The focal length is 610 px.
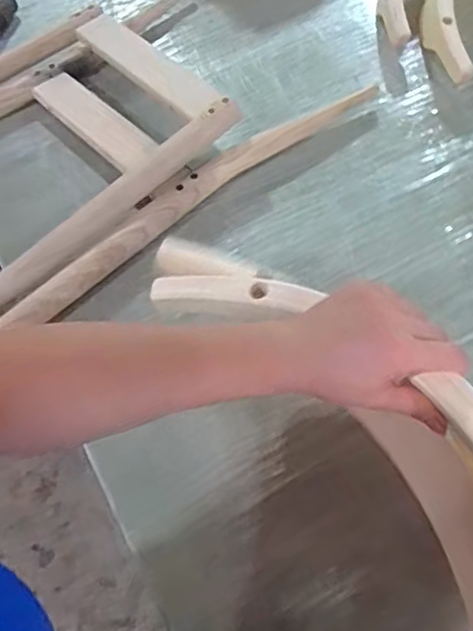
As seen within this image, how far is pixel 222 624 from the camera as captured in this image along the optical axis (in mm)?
525

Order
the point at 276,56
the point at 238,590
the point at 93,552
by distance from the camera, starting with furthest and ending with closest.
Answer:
the point at 93,552, the point at 276,56, the point at 238,590

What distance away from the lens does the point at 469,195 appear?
73.1cm

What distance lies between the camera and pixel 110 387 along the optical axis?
0.41 m

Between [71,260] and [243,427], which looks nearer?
[243,427]

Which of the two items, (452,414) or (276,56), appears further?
(276,56)

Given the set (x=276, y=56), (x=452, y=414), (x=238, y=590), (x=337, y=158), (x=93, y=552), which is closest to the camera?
(x=452, y=414)

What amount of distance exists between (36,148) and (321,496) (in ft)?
1.98

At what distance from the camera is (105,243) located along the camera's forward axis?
0.69 meters

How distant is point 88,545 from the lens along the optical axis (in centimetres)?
135.7

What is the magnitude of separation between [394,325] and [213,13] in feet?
2.69

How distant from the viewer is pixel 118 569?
132.0cm

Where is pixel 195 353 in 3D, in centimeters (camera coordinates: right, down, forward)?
(-2.8, 2.5, 42.1)

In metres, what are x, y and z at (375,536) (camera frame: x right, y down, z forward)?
(0.120, 0.185, 0.541)

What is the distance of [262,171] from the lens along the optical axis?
78.5 centimetres

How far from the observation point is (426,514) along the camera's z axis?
1.762 ft

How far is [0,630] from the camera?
0.26 metres

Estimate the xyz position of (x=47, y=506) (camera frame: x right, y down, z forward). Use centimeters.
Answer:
(-40.8, 40.6, 140.7)

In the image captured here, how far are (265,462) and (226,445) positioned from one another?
40 millimetres

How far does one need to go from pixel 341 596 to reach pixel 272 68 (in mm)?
713

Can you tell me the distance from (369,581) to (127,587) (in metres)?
0.90

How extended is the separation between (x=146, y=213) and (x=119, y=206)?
0.03 metres
